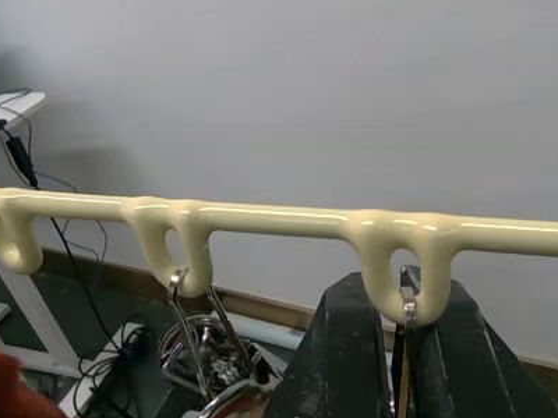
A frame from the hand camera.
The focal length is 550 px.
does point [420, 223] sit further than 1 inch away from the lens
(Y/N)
Y

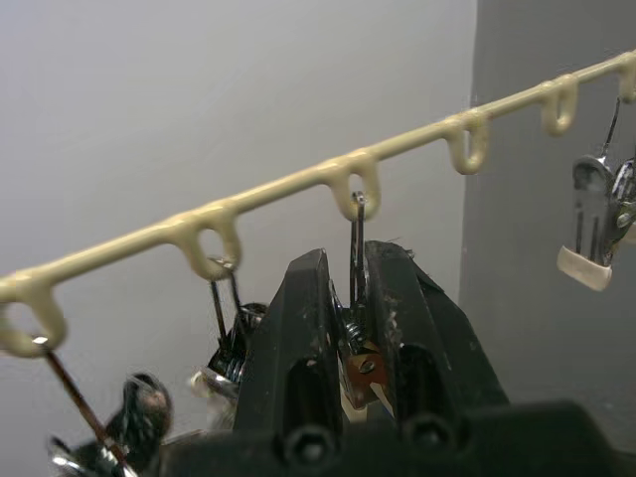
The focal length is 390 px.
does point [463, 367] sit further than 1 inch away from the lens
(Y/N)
Y

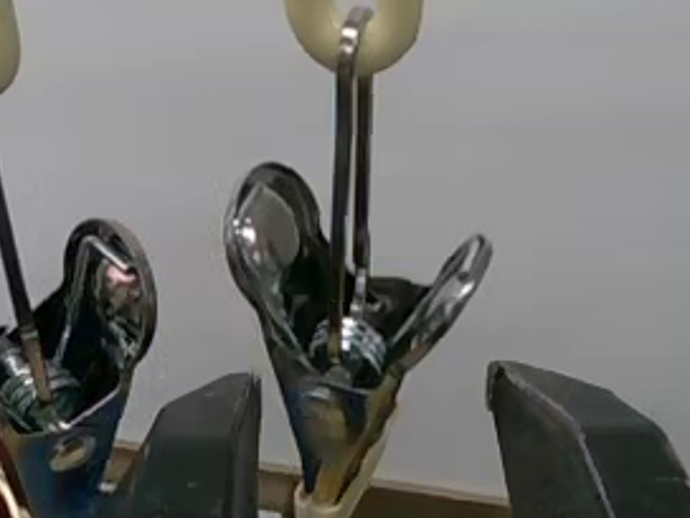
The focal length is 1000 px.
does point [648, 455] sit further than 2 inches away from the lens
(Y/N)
Y

